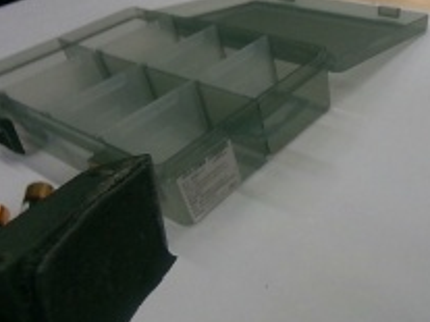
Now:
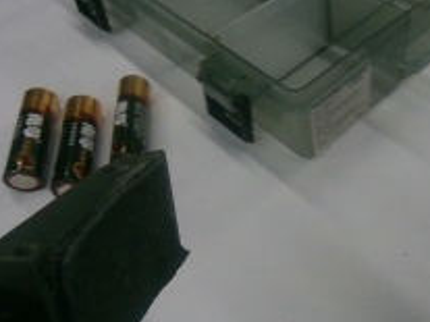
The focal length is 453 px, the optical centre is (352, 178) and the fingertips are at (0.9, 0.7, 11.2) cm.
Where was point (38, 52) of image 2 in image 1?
out of view
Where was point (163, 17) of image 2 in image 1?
[60, 131]
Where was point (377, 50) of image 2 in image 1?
[233, 130]
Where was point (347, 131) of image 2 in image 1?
[223, 201]
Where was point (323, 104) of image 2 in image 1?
[189, 176]
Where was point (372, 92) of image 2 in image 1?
[240, 165]
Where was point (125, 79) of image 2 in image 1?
[31, 187]
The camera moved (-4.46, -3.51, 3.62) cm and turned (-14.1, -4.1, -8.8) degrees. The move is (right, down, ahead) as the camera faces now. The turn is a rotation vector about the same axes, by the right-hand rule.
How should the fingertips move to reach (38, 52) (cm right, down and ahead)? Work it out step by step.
In image 1: out of view, so can't triangulate
Depth by eye ≈ 23.6 cm
Right of the camera = (x − centre x) × depth / focal length = (38 − 352) × 23.6 / 453 = -16.4 cm
Down from the camera = (y − centre y) × depth / focal length = (52 − 178) × 23.6 / 453 = -6.6 cm
Offset = (right, down, depth) − fingertips = (-16.4, -6.6, 23.6) − (0.9, 0.7, 11.2) = (-17.3, -7.3, 12.4) cm
Would closing now pinch that exact spot? no
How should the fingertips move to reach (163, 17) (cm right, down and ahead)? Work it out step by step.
In image 1: (60, 131)
Lens distortion: small
With the camera's turn undone = (60, 131) rotated by (14.1, 4.1, 8.8) degrees = (105, -26)
Parallax in x = 105 − 163 = -58 px
Pixels from centre = 105 − 352 = -247 px
Depth = (focal length × move right − pixels from centre × move ahead) / parallax = (453 × (-4.46) − (-247) × 3.62) / (-58) = (-2020.38 − (-894.14)) / (-58) = -1126.24 / (-58) = 19.4 cm
Right of the camera = (x − centre x) × depth / focal length = (163 − 352) × 19.4 / 453 = -8.1 cm
Down from the camera = (y − centre y) × depth / focal length = (17 − 178) × 19.4 / 453 = -6.9 cm
Offset = (right, down, depth) − fingertips = (-8.1, -6.9, 19.4) − (0.9, 0.7, 11.2) = (-9.0, -7.6, 8.2) cm
Would closing now pinch that exact spot? no
